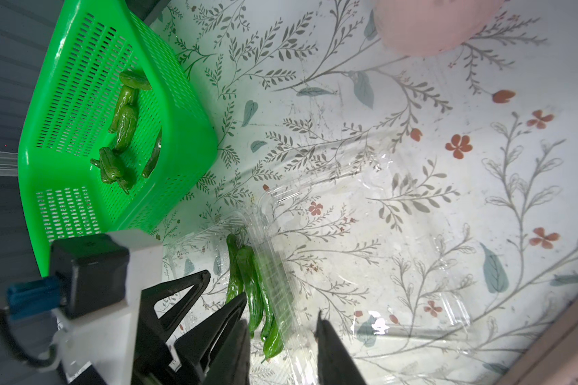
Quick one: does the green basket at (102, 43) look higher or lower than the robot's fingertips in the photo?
higher
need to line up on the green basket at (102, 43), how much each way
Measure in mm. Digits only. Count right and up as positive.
[-260, 129]
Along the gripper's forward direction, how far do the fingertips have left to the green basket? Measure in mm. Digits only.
317
